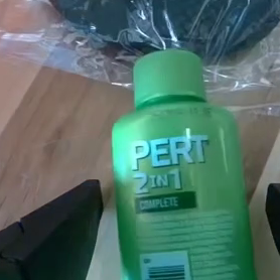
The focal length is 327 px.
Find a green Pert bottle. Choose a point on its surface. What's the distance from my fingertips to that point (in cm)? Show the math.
Where the fingertips would meet: at (184, 202), depth ≈ 11.0 cm
Green Pert bottle: at (176, 212), depth ≈ 8.5 cm
Ahead = object depth − fingertip depth = 8.5 − 11.0 = -2.5 cm
Right of the fingertips ≈ -0.4 cm
Down from the fingertips ≈ -0.2 cm
Straight-line distance = √(ahead² + right² + down²) = √((-2.5)² + (-0.4)² + (-0.2)²) = 2.5 cm
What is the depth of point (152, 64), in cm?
9.2
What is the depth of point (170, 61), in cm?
9.2
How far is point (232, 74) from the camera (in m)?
0.118
